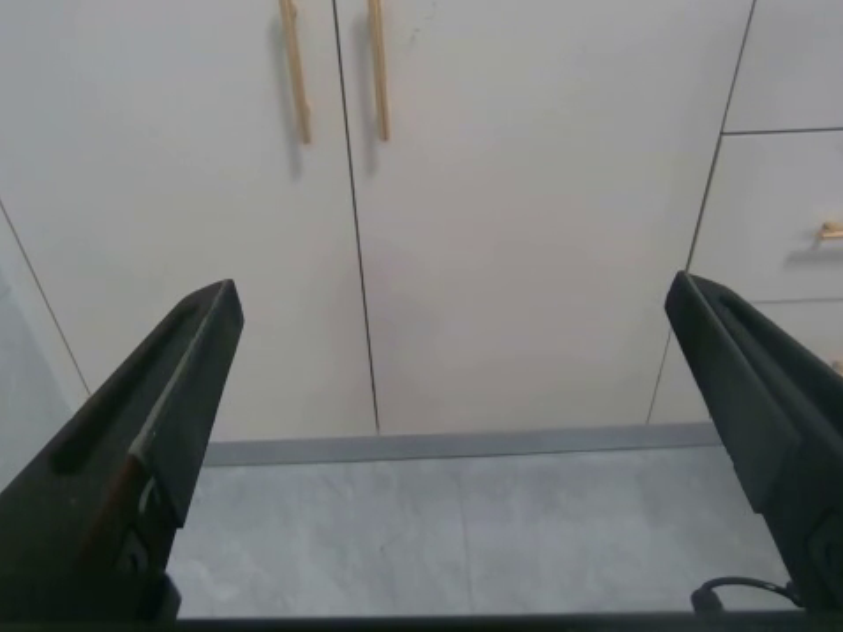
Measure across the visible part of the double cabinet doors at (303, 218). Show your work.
Actual size ≈ 80.0 cm
Edge pixels: (9, 218), (697, 218)
Apparent size = 697 - 9 = 688 px
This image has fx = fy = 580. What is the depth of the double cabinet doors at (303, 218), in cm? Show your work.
Depth = focal length × actual size / apparent size = 580 × 80.0 / 688 = 67.4 cm
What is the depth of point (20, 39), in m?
0.540
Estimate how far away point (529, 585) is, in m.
0.830
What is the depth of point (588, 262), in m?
0.716
